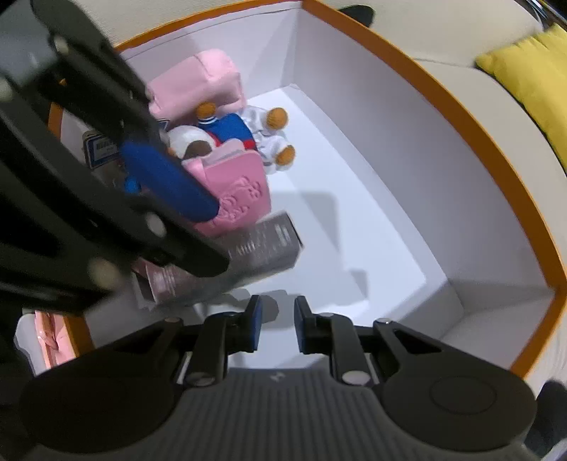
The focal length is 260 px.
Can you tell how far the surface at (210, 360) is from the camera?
approximately 6.4 centimetres
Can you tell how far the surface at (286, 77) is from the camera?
approximately 23.9 centimetres
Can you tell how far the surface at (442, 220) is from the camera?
approximately 17.2 centimetres
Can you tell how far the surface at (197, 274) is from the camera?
approximately 11.6 centimetres
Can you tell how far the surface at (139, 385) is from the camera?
approximately 4.9 centimetres
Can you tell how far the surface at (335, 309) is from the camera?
approximately 18.5 centimetres
